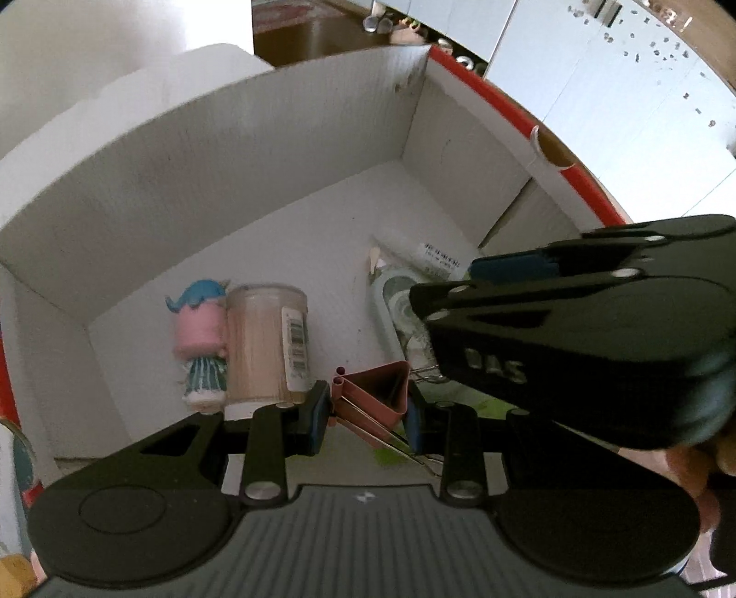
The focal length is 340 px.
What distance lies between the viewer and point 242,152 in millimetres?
164

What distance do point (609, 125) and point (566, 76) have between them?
29.3 centimetres

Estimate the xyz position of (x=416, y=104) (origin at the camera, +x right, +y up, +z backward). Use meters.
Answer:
(0.034, 0.135, -0.200)

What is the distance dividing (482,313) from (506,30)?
1824 mm

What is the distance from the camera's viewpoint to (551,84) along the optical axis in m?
1.178

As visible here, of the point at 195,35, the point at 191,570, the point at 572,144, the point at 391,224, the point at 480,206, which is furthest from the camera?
the point at 572,144

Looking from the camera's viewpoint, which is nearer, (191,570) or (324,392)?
(191,570)

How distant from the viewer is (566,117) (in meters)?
1.231

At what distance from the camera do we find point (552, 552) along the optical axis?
0.037 metres

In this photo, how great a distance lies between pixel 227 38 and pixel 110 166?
3.579 ft

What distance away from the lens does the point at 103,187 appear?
0.119 meters

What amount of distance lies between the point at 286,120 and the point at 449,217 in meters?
0.131

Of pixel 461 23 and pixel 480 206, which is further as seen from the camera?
pixel 461 23

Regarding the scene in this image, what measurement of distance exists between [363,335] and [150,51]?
1087 millimetres

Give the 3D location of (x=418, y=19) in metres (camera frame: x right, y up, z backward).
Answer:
(0.317, 1.690, -1.478)

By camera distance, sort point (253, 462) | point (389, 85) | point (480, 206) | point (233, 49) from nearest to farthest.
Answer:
point (253, 462) → point (389, 85) → point (480, 206) → point (233, 49)

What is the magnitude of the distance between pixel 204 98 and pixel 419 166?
159 millimetres

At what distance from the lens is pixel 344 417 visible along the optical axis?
0.465 feet

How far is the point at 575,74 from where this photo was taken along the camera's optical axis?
1.045 m

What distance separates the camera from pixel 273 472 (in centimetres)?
6.6

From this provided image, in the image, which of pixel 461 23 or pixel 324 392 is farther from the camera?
pixel 461 23

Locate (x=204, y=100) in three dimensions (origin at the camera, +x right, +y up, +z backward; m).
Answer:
(-0.073, 0.094, -0.123)

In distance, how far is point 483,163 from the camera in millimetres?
182
